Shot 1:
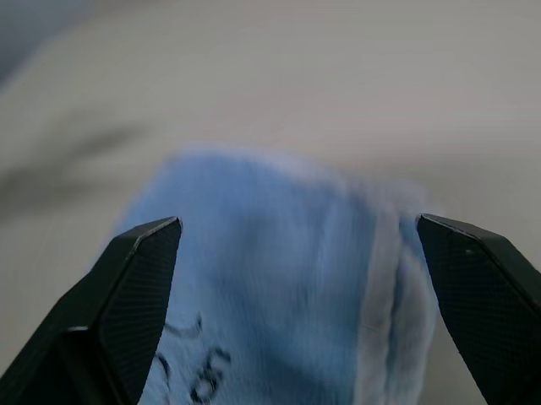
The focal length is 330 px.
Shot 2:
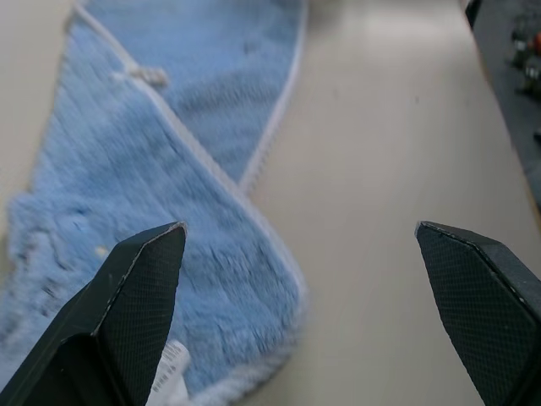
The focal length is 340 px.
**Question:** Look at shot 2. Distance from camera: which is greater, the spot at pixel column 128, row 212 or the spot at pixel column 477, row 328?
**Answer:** spot at pixel column 128, row 212

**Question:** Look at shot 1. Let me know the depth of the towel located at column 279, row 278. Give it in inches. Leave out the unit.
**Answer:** 5.5

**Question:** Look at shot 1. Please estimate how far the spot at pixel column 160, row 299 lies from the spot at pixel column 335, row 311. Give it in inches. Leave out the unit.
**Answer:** 2.7

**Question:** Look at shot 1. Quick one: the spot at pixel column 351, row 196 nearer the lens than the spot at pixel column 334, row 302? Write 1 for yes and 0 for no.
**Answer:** 0

